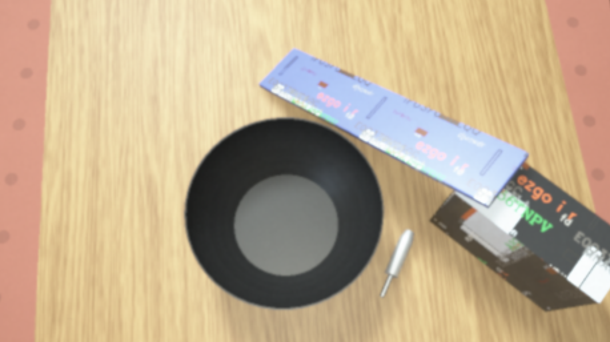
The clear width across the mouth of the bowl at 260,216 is 134 millimeters.
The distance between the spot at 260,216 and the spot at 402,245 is 110 millimeters.
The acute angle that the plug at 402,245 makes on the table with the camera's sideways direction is 65°.
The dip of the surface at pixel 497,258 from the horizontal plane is 90°.
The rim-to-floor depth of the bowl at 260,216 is 44 millimeters.
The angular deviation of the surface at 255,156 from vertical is 38°.
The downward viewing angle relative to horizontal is 71°.
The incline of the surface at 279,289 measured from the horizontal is 50°.
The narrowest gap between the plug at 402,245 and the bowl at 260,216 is 29 millimeters.
